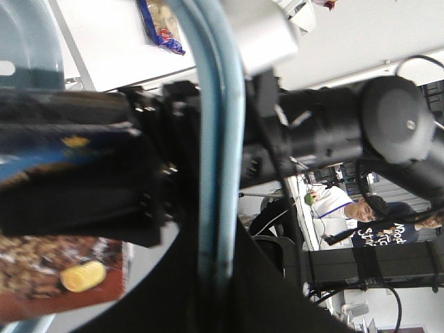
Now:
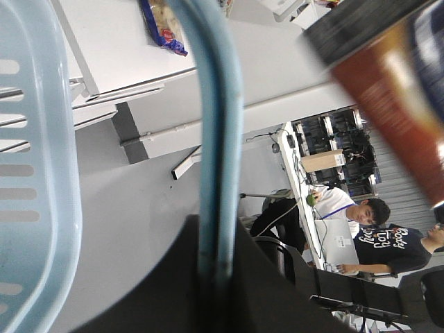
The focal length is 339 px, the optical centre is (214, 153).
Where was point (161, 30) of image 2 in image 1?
[158, 29]
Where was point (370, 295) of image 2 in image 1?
moved
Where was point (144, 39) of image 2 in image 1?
[142, 38]
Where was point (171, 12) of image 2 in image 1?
[169, 11]
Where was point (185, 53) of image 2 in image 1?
[183, 52]
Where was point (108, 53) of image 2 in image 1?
[105, 53]
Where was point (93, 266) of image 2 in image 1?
hidden
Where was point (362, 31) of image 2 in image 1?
moved
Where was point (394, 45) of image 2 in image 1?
moved
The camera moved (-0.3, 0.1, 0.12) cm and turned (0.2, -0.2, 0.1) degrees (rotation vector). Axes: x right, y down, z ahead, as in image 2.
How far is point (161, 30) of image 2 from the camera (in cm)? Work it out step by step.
In image 1: (158, 29)
Lens distortion: small
Corrected for the turn = (158, 29) rotated by (-0.2, 0.2, -0.1) degrees = (159, 31)
Shift in x = 159 - 161 = -2 px, too small to triangulate
Estimated depth ~ 69.6 cm
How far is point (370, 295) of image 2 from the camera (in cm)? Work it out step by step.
In image 1: it moved, so can't triangulate
Estimated depth ~ 50.2 cm
